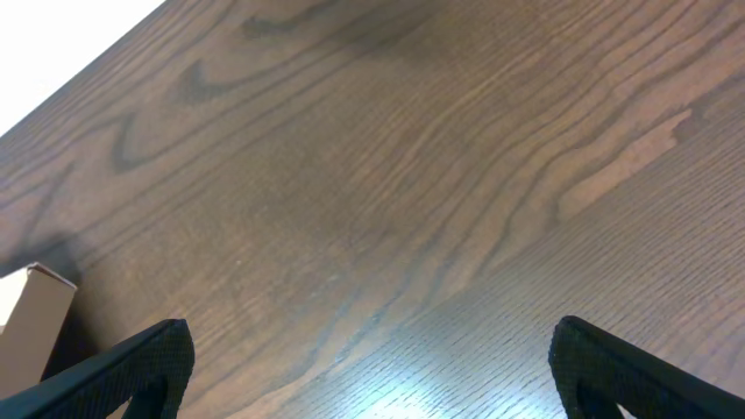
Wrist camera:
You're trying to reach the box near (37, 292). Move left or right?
Confirmed: left.
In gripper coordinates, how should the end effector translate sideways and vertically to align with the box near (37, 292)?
Shift 27.1 cm left and 11.8 cm down.
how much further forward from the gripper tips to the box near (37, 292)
Looks like 17.4 cm.
